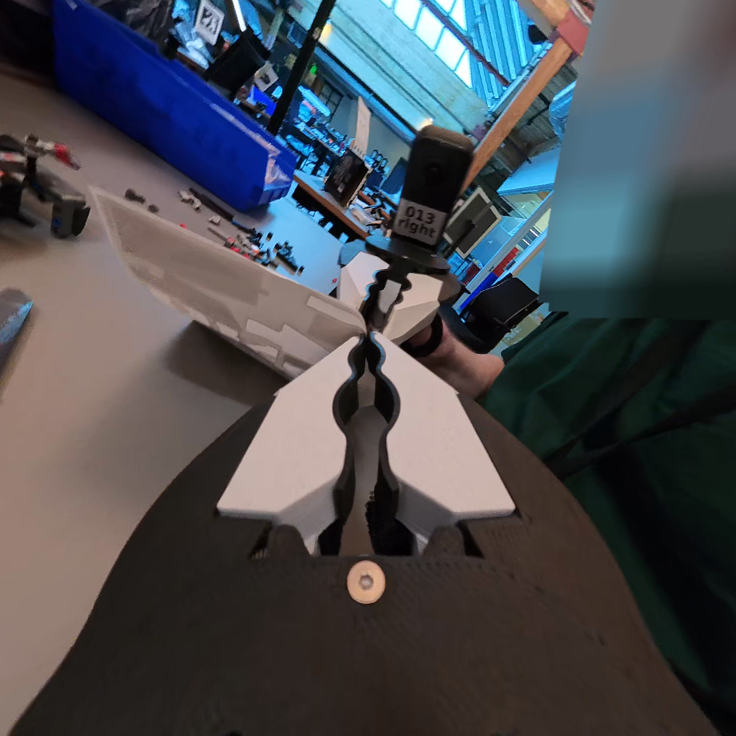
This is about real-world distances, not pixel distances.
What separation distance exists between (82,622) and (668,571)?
0.892 feet

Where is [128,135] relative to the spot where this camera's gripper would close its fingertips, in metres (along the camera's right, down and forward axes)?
(-0.344, -0.318, 0.291)

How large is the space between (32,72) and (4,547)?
61.2cm

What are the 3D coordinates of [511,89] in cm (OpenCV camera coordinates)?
(220.7, -427.5, 474.7)

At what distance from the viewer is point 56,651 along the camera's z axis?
0.100 metres

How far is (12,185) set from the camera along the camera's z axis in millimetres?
201

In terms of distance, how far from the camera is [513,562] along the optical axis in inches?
2.17

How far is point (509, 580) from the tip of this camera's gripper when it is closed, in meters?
0.116

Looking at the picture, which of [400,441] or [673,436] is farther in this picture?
[673,436]

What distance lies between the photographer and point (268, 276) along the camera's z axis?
0.127 metres

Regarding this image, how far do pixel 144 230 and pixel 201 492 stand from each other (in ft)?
0.363

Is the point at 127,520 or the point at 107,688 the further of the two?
the point at 127,520

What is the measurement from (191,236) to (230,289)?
2.4 centimetres

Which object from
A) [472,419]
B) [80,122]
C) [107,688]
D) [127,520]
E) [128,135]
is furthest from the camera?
[128,135]

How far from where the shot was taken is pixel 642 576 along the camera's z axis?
6.91 inches

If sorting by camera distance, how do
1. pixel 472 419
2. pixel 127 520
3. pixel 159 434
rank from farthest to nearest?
pixel 159 434, pixel 127 520, pixel 472 419

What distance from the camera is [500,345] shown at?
3889mm

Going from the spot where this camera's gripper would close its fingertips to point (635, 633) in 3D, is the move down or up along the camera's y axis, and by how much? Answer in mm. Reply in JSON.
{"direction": "down", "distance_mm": 56}

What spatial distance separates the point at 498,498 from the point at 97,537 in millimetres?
155

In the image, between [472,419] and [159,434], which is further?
[159,434]

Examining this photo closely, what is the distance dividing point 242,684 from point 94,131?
0.589 meters

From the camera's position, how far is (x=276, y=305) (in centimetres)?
13.6

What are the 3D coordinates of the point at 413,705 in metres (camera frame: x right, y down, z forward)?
(0.006, 0.041, 0.038)

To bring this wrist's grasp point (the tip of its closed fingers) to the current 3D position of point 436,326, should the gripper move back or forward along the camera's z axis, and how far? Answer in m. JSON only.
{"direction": "forward", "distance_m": 0.073}

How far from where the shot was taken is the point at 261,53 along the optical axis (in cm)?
198.2

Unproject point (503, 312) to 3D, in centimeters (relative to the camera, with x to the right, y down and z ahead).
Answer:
(110.4, -44.7, 250.9)

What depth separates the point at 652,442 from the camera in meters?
0.197
